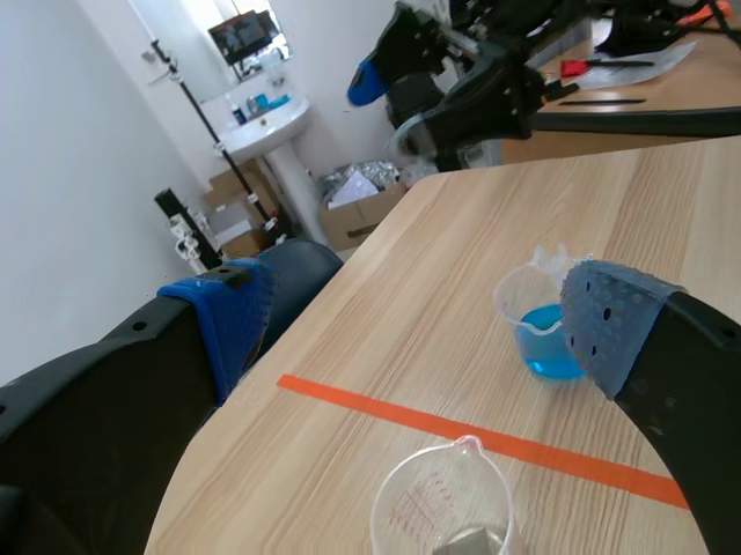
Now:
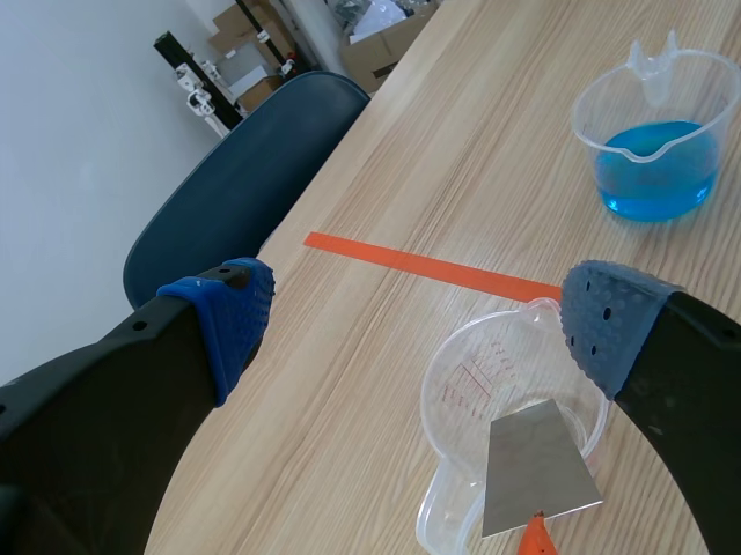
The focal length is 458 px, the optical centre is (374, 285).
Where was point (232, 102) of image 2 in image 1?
[216, 249]
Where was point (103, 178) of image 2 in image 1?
[84, 310]
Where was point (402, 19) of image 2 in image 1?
[374, 193]
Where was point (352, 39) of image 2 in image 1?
[330, 205]
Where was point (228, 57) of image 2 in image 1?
[218, 210]
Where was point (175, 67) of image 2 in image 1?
[170, 217]
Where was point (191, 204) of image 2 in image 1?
hidden
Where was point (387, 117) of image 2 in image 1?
[356, 280]
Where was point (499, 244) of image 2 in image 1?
[444, 392]
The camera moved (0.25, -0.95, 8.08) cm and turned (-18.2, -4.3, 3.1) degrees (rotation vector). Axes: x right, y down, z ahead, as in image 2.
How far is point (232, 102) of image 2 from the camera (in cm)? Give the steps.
Match in image 1: (216, 249)
Lens distortion: small
With the camera's turn undone = (216, 249) rotated by (18.2, 4.3, -3.1) degrees = (238, 105)
Disparity in x = 238 − 232 = 6 px, too small to triangulate
Depth by eye ≈ 183.4 cm
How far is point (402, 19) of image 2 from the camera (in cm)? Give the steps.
Match in image 1: (374, 193)
Lens distortion: small
With the camera's turn undone = (374, 193) rotated by (18.2, 4.3, -3.1) degrees = (401, 24)
Disparity in y = 24 − 19 = 5 px, too small to triangulate
Depth by eye ≈ 199.4 cm
